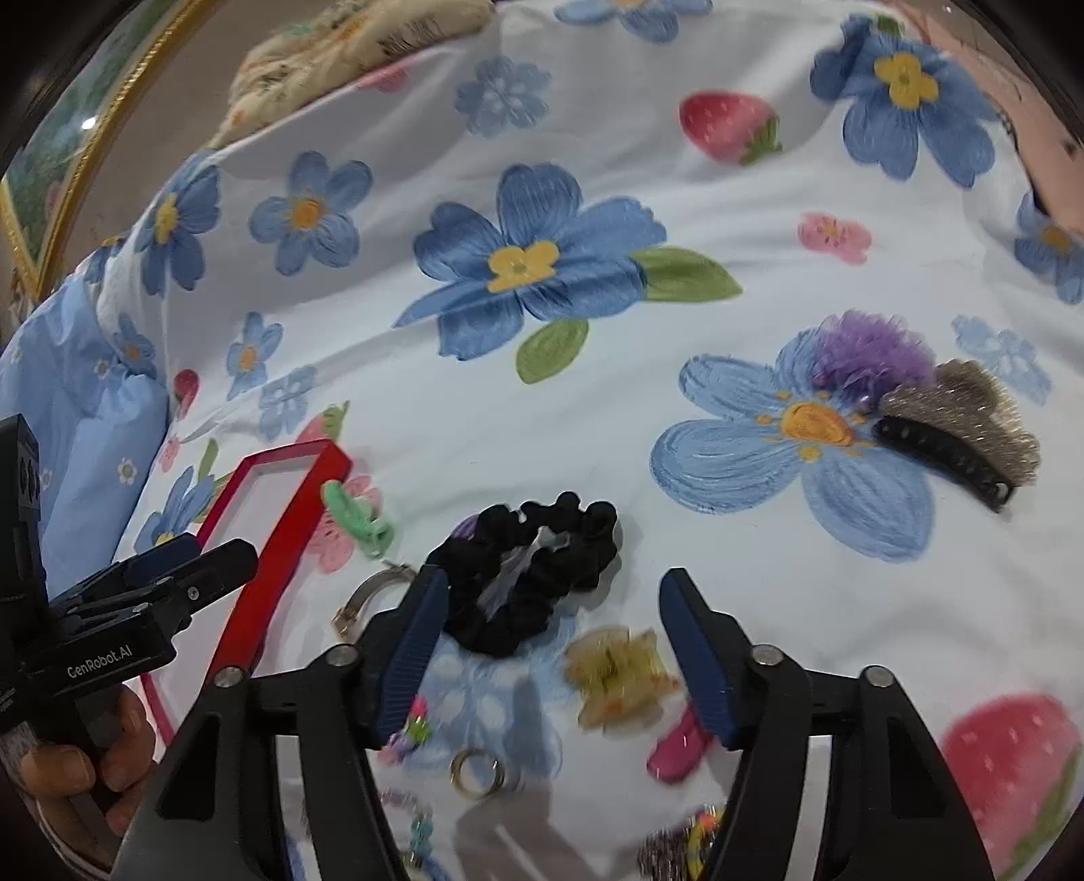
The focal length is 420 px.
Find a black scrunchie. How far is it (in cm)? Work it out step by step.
Location: (468, 561)
Edge pixels: (483, 511), (555, 602)
Size in the image = sqrt((555 - 483)**2 + (602 - 511)**2) = 116 px
Physical size ~ 4.9 cm
Depth = focal length * physical size / size in the image = 420 * 4.9 / 116 = 17.7 cm
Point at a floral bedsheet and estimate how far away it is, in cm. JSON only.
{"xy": [562, 249], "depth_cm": 37.8}
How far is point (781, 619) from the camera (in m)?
0.135
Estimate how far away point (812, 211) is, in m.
0.293
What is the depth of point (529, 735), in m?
0.143
